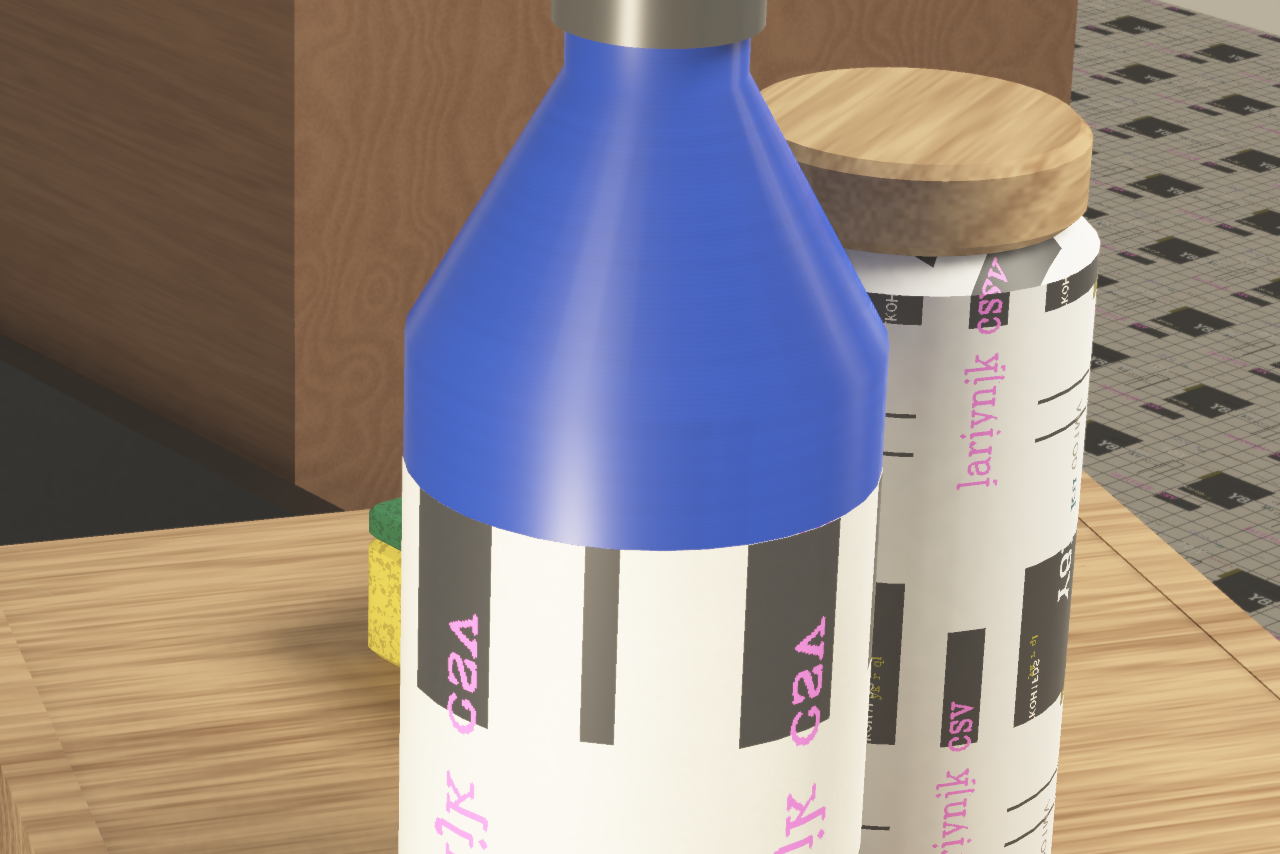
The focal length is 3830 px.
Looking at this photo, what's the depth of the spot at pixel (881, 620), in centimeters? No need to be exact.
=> 62
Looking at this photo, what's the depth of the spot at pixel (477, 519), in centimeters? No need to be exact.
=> 53
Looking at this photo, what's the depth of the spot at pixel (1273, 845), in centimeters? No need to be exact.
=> 70
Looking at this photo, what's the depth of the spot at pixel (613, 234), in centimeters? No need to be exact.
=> 52
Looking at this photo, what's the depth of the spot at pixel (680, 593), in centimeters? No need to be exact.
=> 53
